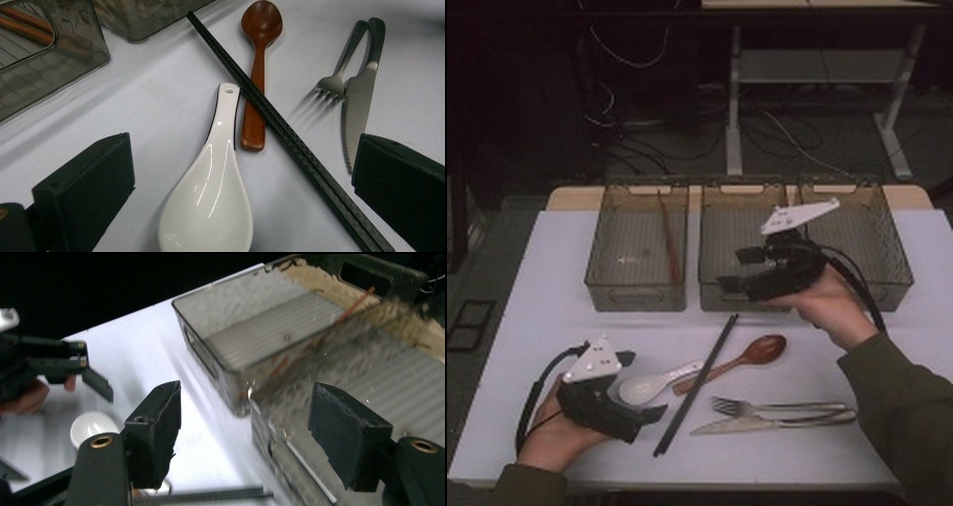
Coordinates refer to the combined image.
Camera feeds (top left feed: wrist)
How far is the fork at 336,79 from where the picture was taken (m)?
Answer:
0.199 m
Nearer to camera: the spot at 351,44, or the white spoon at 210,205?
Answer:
The white spoon at 210,205
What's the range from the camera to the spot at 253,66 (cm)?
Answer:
19.1 cm
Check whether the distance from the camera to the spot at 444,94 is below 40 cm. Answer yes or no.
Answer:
Yes
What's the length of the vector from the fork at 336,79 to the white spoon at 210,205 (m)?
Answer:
0.159 m
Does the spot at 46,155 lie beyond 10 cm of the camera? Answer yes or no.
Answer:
Yes
